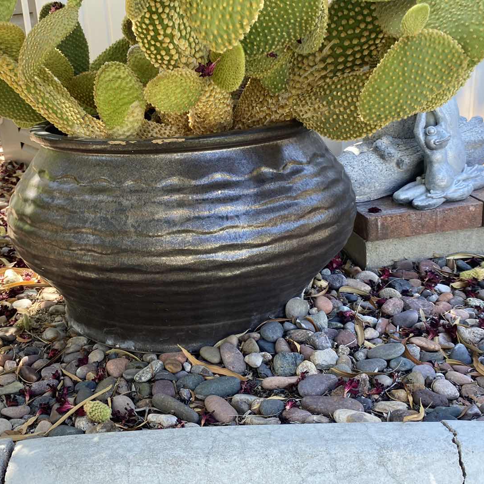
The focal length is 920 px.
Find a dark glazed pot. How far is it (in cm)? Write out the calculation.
Location: (180, 229)
Opposite edges: (17, 244), (355, 211)
Span in pixels = √((355 − 17)² + (244 − 211)²) = 340 px
Physical span ≈ 41.9 cm
Distance from the camera = focal length × physical span ÷ span in pixels = 920 × 41.9 ÷ 340 = 113.4 cm
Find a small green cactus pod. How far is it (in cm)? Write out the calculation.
Location: (414, 77)
Opposite edges: (360, 114), (460, 45)
Span in pixels = √((460 − 360)² + (114 − 45)²) = 121 px
Physical span ≈ 13.4 cm
Distance from the camera = focal length × physical span ÷ span in pixels = 920 × 13.4 ÷ 121 = 101.9 cm
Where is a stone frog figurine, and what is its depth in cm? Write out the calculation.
Location: (443, 162)
Opposite edges: (441, 204), (447, 102)
Span in pixels = √((447 − 441)² + (204 − 102)²) = 102 px
Physical span ≈ 16.7 cm
Distance from the camera = focal length × physical span ÷ span in pixels = 920 × 16.7 ÷ 102 = 150.6 cm
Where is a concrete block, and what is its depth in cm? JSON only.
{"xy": [439, 244], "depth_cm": 150.6}
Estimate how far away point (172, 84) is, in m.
0.996
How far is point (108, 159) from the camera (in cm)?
111.5
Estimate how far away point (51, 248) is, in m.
1.149
